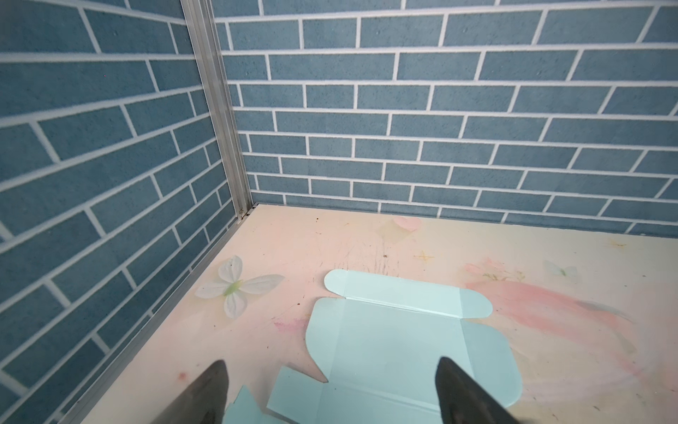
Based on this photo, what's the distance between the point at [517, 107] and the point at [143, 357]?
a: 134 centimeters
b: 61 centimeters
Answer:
b
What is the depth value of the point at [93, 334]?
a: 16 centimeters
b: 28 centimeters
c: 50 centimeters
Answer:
b
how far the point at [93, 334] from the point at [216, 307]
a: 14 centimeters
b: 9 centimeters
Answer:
a
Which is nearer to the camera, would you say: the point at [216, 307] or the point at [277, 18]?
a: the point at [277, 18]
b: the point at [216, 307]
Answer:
b
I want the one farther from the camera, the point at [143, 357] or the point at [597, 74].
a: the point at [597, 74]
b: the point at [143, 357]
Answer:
a
